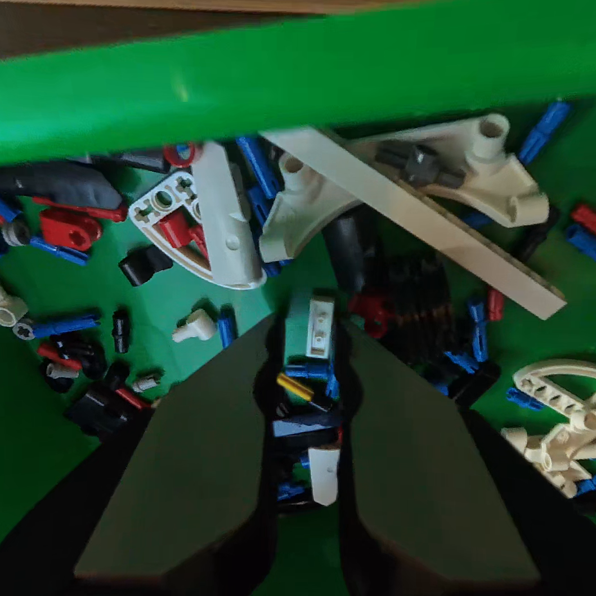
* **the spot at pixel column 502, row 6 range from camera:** 4.8 cm
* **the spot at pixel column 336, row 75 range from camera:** 4.9 cm
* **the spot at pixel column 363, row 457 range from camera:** 7.9 cm
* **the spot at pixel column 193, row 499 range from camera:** 7.1 cm
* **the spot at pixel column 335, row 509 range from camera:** 20.8 cm
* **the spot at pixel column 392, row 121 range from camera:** 12.1 cm
